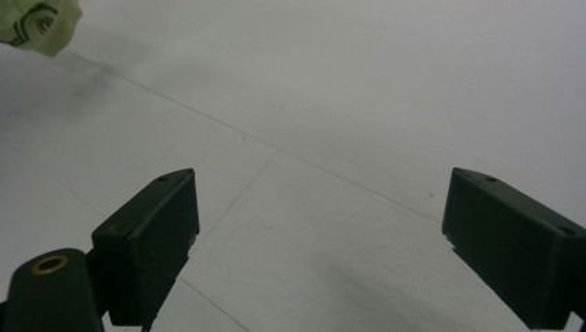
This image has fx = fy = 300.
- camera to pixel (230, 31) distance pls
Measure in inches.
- 11.3 inches.
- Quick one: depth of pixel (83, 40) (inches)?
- 11.6 inches.
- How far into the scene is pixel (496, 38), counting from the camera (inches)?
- 9.9 inches.
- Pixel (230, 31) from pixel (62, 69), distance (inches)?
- 6.0 inches.
